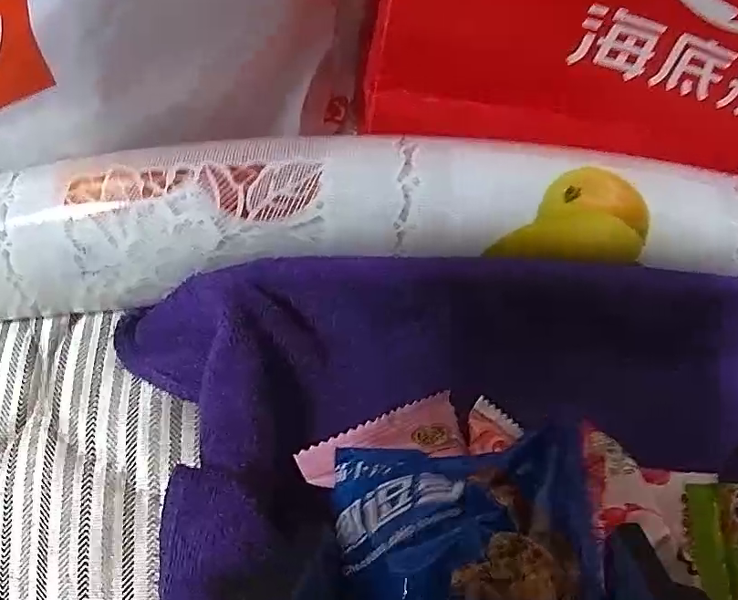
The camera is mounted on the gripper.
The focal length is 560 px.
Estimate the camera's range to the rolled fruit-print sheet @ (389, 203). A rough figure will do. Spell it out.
One hundred fifty-seven millimetres.
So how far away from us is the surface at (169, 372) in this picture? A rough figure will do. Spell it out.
One hundred sixty-nine millimetres.
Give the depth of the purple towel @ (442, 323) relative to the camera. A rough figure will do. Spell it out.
One hundred seventy-five millimetres.
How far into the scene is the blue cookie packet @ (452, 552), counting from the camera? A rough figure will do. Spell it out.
One hundred one millimetres.
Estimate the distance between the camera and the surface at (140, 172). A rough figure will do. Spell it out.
One hundred fifty-one millimetres.
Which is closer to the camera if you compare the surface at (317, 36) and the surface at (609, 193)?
The surface at (609, 193).
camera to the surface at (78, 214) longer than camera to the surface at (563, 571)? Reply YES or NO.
YES.
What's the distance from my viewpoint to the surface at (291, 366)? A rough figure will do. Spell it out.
One hundred sixty-one millimetres.
